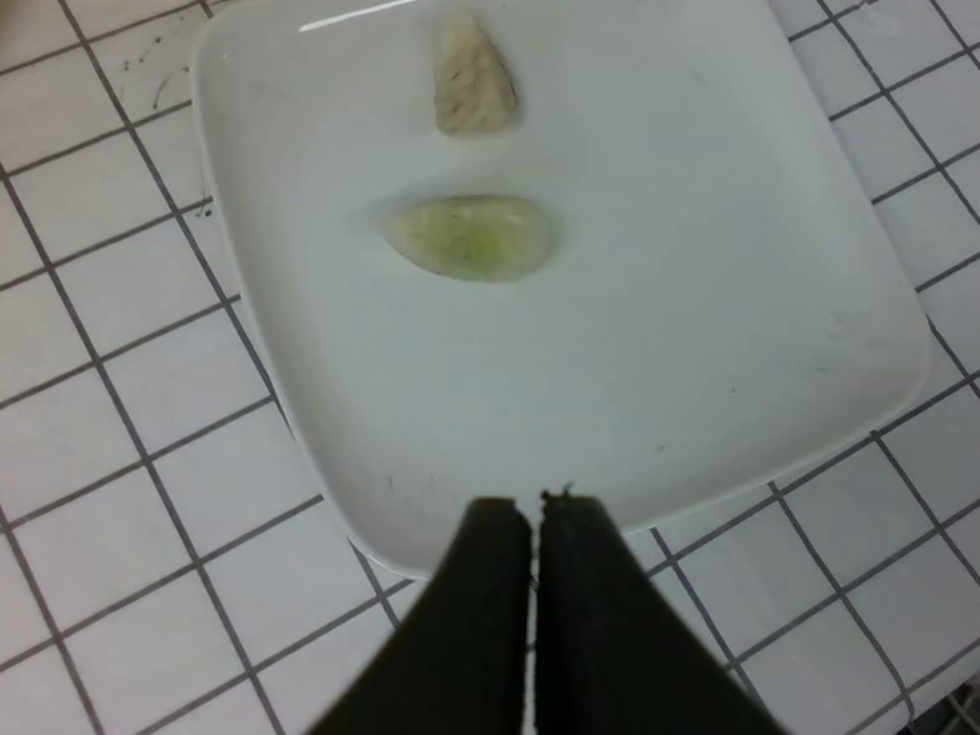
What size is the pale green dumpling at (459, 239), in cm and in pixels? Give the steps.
Physical size ≈ 5.9 cm
Endpoints: (388, 239), (549, 239)
Size in pixels = 549 - 388 = 161 px
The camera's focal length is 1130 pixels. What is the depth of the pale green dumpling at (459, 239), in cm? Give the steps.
Distance from the camera = focal length × physical size / size in pixels = 1130 × 5.9 / 161 = 41.4 cm
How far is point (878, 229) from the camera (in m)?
0.434
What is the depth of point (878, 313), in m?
0.427
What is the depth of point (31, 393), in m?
0.384
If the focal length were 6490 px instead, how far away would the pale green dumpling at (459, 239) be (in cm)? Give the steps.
Distance from the camera = focal length × physical size / size in pixels = 6490 × 5.9 / 161 = 237.8 cm
